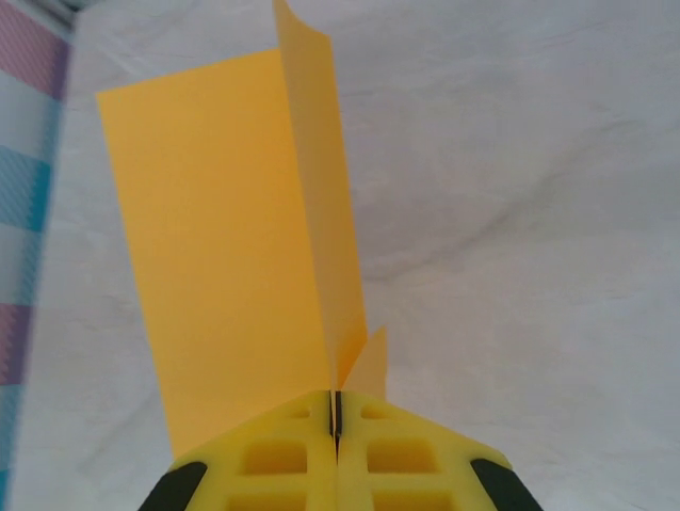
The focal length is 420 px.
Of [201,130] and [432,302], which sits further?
[432,302]

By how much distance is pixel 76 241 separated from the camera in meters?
0.421

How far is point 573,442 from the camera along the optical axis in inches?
9.05

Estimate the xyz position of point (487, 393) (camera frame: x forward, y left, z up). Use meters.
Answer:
(0.251, -0.089, -0.083)

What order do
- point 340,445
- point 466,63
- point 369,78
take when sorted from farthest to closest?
point 369,78 → point 466,63 → point 340,445

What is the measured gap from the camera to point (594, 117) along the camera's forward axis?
0.847ft

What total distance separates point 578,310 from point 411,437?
21.3 cm

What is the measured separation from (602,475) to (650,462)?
0.93 inches

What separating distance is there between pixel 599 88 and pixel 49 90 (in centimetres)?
58.9

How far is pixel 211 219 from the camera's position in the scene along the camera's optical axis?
157 mm

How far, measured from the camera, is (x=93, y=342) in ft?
1.259

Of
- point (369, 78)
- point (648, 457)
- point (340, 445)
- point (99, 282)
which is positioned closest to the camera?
point (340, 445)

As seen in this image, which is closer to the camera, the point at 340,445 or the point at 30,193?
the point at 340,445

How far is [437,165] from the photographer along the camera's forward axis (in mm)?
291

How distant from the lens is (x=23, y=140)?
479mm

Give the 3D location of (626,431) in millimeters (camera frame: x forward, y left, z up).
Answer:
(222, -152, -94)

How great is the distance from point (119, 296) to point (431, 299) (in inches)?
11.23

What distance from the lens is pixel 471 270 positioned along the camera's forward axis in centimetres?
26.8

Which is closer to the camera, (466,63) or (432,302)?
(432,302)

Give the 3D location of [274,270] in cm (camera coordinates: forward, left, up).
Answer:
(15.6, 2.4, -0.6)

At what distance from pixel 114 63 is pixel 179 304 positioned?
0.416 m

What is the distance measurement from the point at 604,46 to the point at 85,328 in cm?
47.3

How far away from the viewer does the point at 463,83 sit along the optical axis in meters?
0.295
